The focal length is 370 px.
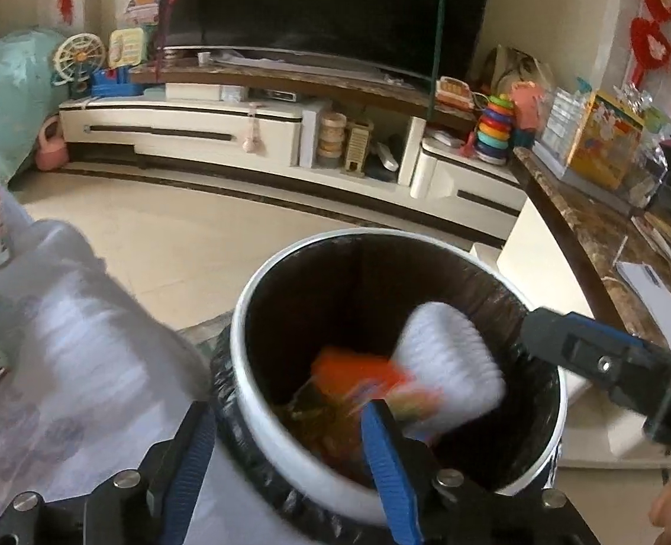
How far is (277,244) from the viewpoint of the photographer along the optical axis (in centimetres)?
108.9

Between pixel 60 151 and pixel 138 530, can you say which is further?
pixel 60 151

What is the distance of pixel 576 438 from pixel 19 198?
204.2 cm

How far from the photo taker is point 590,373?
0.350 ft

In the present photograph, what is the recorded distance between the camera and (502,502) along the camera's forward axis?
6.5 cm

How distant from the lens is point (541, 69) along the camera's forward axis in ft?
3.605

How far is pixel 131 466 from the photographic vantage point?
0.126 metres

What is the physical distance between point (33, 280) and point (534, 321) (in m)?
0.303

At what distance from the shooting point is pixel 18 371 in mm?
145

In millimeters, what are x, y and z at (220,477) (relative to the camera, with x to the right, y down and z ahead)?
(-49, 89, 135)

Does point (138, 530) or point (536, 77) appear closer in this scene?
point (138, 530)

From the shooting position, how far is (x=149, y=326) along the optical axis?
0.212 meters

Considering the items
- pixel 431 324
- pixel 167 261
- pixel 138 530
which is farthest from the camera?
pixel 167 261

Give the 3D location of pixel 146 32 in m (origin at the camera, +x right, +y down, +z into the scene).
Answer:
(-0.735, -1.050, 1.139)

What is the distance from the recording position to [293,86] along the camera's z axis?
1091 millimetres

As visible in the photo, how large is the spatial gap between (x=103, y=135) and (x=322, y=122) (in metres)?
0.931

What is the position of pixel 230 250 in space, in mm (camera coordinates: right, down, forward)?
(-304, -69, 1035)

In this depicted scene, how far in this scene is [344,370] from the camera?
0.714 ft

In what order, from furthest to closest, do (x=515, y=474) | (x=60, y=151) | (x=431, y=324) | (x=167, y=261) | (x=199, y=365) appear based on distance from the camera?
(x=60, y=151) → (x=167, y=261) → (x=431, y=324) → (x=199, y=365) → (x=515, y=474)

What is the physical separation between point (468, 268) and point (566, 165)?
0.661m

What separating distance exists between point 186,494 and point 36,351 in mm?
162

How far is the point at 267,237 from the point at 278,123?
0.405 meters

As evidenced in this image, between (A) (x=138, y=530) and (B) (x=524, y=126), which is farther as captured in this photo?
(B) (x=524, y=126)
